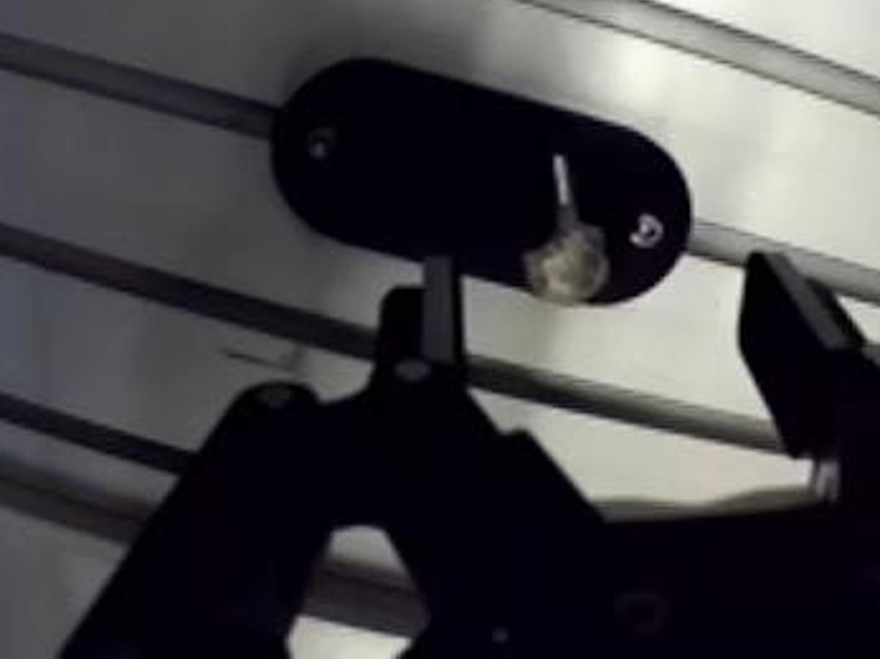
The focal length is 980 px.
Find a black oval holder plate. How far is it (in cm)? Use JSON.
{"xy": [414, 153], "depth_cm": 23.3}
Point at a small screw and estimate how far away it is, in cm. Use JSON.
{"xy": [645, 236], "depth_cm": 23.7}
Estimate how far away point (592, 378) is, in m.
0.255
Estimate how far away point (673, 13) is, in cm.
24.1
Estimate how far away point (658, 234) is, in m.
0.236
